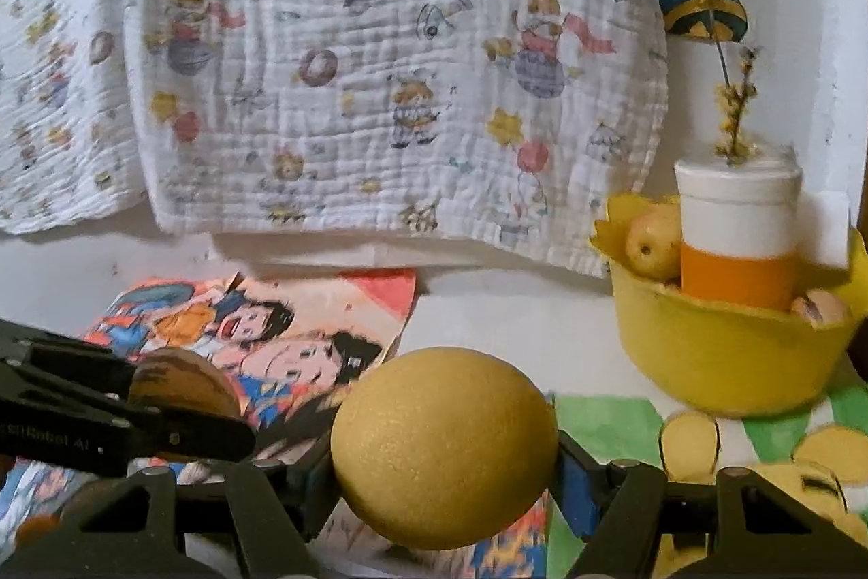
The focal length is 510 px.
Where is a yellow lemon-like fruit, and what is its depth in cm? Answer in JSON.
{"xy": [442, 440], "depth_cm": 10.6}
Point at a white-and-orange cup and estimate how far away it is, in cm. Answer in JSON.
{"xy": [738, 212], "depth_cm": 24.7}
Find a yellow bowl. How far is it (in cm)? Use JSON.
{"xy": [730, 360], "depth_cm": 24.9}
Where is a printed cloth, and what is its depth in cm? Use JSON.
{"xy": [412, 41], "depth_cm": 35.4}
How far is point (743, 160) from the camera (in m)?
0.24
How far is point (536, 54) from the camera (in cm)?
33.4
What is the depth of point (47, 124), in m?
0.46
